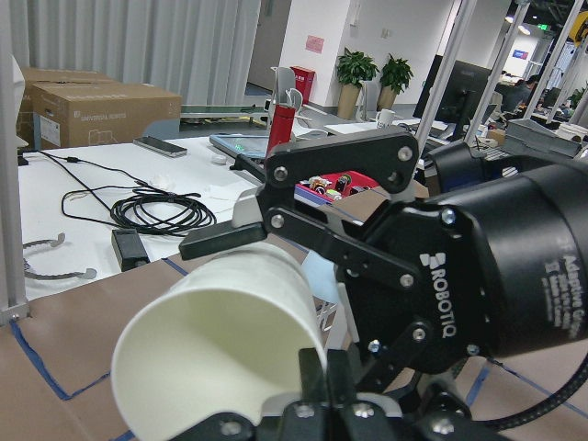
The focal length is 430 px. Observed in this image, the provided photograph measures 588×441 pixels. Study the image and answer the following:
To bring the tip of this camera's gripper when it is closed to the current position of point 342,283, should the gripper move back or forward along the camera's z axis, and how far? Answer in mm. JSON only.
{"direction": "forward", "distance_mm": 20}

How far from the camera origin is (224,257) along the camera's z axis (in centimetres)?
19.4

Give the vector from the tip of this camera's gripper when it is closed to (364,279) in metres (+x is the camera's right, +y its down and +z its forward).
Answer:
(0.016, -0.033, 0.017)

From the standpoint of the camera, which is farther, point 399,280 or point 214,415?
point 399,280

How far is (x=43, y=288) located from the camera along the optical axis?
2.214 ft

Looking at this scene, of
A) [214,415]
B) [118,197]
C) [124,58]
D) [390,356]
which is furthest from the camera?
[124,58]

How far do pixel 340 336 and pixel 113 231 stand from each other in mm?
521

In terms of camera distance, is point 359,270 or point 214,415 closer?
point 214,415

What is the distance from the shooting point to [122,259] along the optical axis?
29.47 inches

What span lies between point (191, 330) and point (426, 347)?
105 mm

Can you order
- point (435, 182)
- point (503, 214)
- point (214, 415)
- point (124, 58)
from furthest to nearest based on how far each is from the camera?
point (124, 58), point (435, 182), point (503, 214), point (214, 415)

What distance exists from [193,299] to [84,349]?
365mm

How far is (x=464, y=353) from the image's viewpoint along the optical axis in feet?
0.604

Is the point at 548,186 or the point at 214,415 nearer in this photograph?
the point at 214,415

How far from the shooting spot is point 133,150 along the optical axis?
130.0 centimetres

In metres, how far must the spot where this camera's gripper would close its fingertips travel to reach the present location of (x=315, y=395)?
0.038

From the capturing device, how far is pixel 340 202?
3.568 feet

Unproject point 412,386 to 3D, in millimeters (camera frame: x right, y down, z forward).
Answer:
(57, 81, 209)

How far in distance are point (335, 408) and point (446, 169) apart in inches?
6.45

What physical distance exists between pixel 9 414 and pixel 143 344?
1.129 feet

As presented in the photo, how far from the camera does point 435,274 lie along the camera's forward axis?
0.572 ft

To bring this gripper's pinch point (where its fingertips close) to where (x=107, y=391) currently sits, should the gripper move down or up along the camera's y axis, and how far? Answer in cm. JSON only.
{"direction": "down", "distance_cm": 12.2}

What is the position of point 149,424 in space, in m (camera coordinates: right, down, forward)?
(-0.056, 0.077, 0.163)

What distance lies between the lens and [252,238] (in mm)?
173

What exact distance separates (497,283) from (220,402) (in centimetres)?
12.2

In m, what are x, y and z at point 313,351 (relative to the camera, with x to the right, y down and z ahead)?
(0.006, 0.046, 0.153)

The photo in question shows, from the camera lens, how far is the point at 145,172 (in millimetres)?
1176
